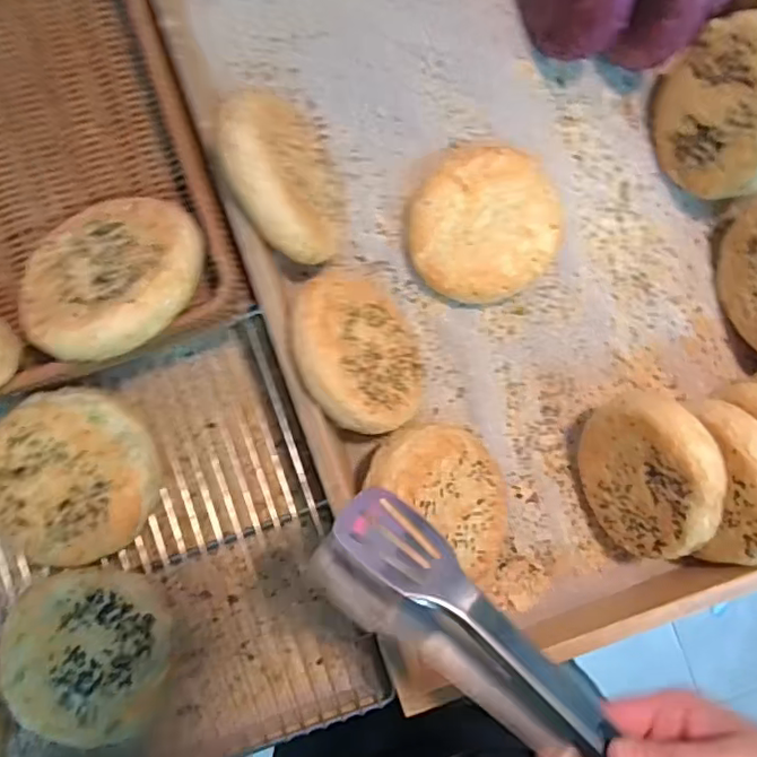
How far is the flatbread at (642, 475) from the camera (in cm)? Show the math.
Edge pixels: (652, 391), (652, 559)
Real size ≈ 11.7 cm
Size in the image = 559 - 391 = 168 px
Focal length ≈ 650 px
Depth = focal length · real size / size in the image = 650 · 11.7 / 168 = 45.3 cm
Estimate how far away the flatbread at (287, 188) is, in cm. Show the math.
Edge pixels: (241, 90), (322, 265)
Real size ≈ 13.3 cm
Size in the image = √((322 - 241)² + (265 - 90)²) = 193 px
Depth = focal length · real size / size in the image = 650 · 13.3 / 193 = 44.8 cm
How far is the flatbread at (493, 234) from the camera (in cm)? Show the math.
Edge pixels: (483, 144), (483, 305)
Real size ≈ 12.3 cm
Size in the image = 305 - 144 = 161 px
Depth = focal length · real size / size in the image = 650 · 12.3 / 161 = 49.7 cm
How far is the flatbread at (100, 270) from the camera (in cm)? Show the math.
Edge pixels: (20, 280), (200, 280)
Real size ≈ 11.7 cm
Size in the image = 200 - 20 = 180 px
Depth = focal length · real size / size in the image = 650 · 11.7 / 180 = 42.2 cm
